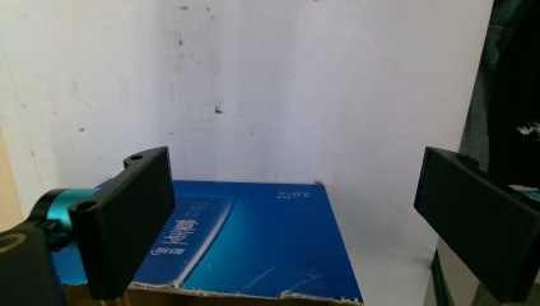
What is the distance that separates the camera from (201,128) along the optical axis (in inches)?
11.80

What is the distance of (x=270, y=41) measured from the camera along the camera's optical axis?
0.891ft

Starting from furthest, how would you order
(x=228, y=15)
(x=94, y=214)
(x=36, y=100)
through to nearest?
(x=36, y=100) > (x=228, y=15) > (x=94, y=214)

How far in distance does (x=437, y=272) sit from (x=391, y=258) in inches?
2.29

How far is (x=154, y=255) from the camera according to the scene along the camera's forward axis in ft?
0.604

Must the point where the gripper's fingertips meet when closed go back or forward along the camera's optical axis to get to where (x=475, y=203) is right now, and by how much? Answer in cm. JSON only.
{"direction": "back", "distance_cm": 3.7}

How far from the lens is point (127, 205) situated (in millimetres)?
74

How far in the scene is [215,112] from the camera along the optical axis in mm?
294

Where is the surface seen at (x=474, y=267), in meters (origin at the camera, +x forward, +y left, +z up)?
(0.077, -0.057, -0.032)

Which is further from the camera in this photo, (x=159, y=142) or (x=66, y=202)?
(x=159, y=142)

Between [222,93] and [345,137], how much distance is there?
5.47 inches

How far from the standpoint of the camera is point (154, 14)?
0.268 metres

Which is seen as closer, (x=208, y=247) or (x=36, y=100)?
(x=208, y=247)

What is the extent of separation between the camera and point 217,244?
0.200m

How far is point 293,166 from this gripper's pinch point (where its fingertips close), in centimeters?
19.6

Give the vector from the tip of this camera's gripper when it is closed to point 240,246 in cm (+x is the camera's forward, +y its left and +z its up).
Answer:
(8.5, 3.1, -6.0)

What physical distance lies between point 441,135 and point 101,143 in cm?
37.3

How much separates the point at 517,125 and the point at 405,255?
0.232 m

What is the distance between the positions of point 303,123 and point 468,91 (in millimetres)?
170

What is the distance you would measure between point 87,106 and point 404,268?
41.9 centimetres

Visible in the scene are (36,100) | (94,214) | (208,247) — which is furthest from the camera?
(36,100)

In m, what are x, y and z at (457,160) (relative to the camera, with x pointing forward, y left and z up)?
(0.086, -0.059, -0.002)

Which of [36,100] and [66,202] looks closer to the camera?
[66,202]

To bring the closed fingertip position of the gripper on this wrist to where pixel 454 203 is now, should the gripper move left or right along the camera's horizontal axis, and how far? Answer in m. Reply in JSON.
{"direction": "right", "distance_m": 0.047}

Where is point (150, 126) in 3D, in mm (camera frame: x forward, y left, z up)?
(301, 130, 29)

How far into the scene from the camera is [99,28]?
27.3 cm

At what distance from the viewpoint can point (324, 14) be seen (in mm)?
263
